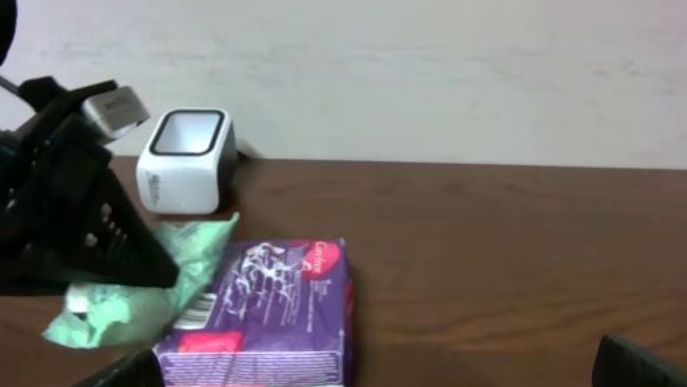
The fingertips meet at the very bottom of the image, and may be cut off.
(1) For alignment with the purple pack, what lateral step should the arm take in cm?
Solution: 6.6cm to the left
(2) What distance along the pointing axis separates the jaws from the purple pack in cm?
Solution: Approximately 12.0cm
